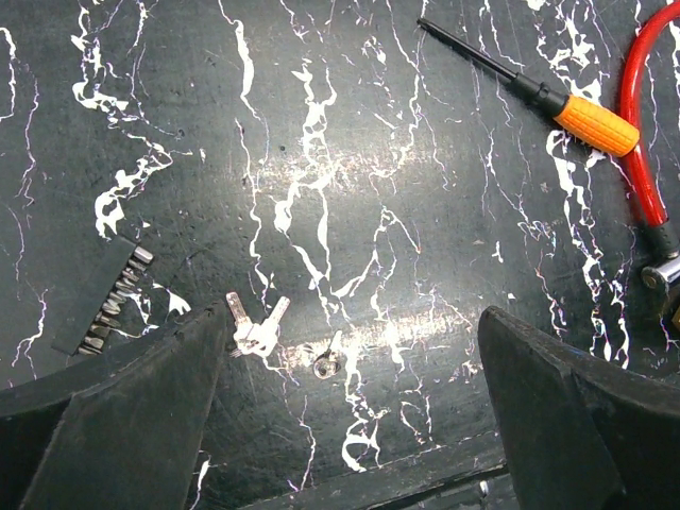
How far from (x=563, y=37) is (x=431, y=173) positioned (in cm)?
15.6

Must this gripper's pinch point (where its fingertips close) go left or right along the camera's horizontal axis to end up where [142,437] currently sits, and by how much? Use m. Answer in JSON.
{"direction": "left", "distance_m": 0.043}

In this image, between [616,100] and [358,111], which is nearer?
[358,111]

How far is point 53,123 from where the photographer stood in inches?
10.99

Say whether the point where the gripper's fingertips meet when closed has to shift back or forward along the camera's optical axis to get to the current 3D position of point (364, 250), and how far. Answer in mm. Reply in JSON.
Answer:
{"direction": "forward", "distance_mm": 169}

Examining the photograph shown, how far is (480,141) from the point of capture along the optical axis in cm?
33.5

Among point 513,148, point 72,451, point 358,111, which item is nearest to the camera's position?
point 72,451

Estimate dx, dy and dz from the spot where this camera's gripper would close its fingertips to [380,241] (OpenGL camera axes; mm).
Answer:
(25, 28, -171)

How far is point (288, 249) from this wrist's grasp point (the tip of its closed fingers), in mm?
164

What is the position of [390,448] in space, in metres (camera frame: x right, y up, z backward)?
(0.036, -0.137, -0.322)

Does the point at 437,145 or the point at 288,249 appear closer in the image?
the point at 288,249

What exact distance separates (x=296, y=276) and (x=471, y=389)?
15.3 centimetres

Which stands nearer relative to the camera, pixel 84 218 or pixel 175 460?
pixel 175 460

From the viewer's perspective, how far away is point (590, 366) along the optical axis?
0.092 m

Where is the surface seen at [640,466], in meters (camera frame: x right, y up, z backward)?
(0.042, -0.030, -0.062)

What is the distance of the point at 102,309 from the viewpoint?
280mm

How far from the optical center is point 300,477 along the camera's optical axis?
31.0cm

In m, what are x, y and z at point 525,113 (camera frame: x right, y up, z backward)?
(0.140, 0.107, -0.342)

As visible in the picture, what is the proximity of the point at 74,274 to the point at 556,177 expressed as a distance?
34.1cm

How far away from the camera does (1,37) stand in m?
0.274

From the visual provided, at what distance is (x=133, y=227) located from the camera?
0.947 ft

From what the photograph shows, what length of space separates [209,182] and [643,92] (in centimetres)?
34.8

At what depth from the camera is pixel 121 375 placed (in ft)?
0.289

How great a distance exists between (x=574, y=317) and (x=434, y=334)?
0.119 meters

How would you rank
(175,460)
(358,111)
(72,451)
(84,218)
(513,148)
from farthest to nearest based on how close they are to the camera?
(513,148)
(358,111)
(84,218)
(175,460)
(72,451)

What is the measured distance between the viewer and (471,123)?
33.3 cm

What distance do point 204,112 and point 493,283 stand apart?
233mm
